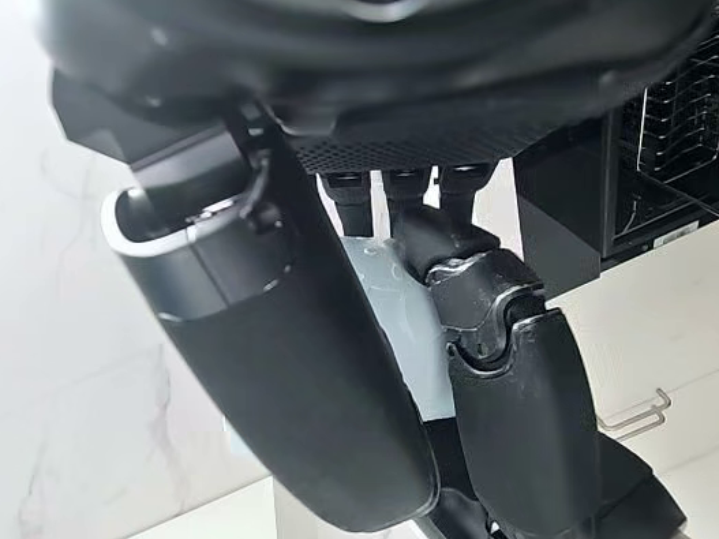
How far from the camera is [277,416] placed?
69 millimetres

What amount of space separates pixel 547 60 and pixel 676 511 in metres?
0.18

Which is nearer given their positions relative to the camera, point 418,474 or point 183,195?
point 183,195

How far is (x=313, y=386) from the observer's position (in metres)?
0.07

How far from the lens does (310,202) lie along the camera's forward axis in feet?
0.21

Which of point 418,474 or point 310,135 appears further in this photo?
point 418,474

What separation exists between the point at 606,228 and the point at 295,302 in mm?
500

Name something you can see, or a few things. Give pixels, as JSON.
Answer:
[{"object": "cup", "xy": [403, 317]}]

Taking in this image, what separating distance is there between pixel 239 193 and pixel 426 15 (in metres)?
0.03

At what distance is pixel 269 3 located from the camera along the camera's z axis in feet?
0.14

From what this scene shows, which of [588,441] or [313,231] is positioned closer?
[313,231]

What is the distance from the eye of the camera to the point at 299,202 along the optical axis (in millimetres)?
62

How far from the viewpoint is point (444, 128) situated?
62 mm

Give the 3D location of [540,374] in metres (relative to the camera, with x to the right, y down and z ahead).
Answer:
(0.054, 0.031, 0.120)

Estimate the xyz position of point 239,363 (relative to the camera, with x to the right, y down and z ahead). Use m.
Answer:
(-0.019, 0.015, 0.064)

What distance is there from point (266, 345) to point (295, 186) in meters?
0.03

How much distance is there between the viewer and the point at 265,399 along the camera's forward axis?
2.65 inches

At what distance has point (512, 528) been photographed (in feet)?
0.45
